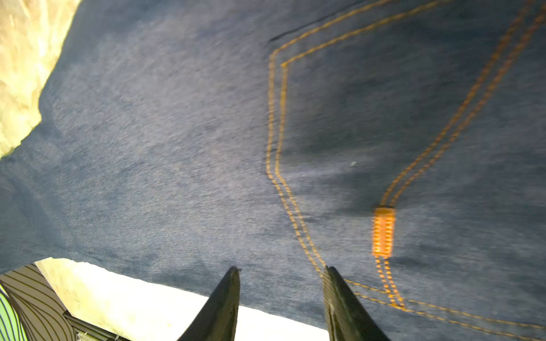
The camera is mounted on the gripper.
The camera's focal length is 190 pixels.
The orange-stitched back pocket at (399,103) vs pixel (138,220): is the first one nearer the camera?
yes
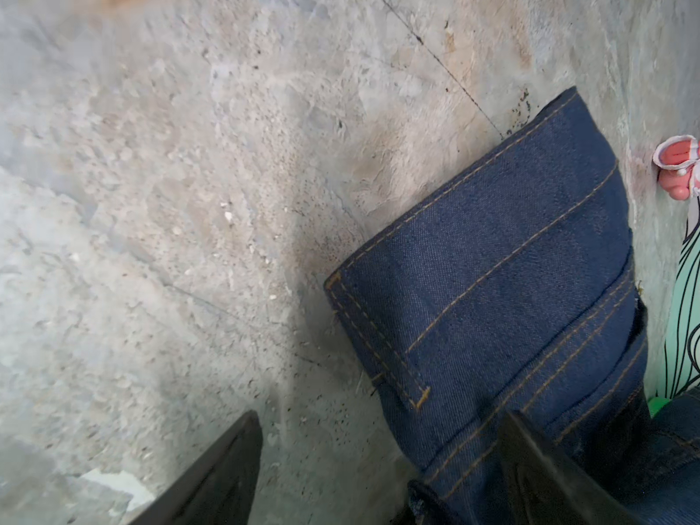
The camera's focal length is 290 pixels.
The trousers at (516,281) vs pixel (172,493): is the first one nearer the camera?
no
